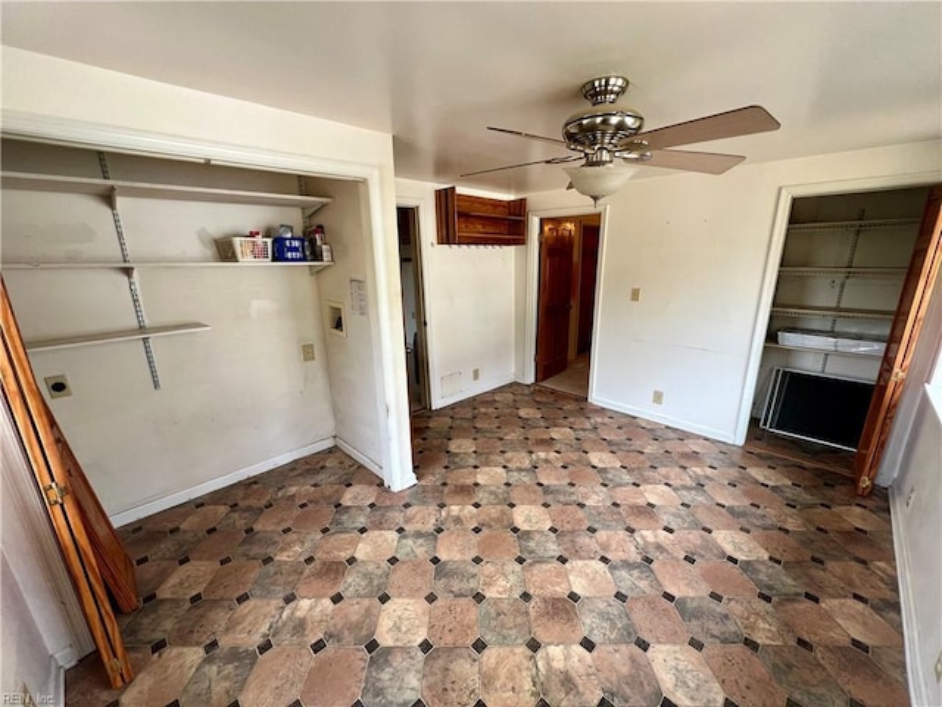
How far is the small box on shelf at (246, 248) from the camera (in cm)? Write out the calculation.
Endpoints: (216, 248), (272, 248)
Actual span ≈ 34.0 cm
Apparent span = 272 − 216 = 56 px
Focal length ≈ 370 px
Distance = focal length × actual span ÷ apparent span = 370 × 34.0 ÷ 56 = 224.6 cm
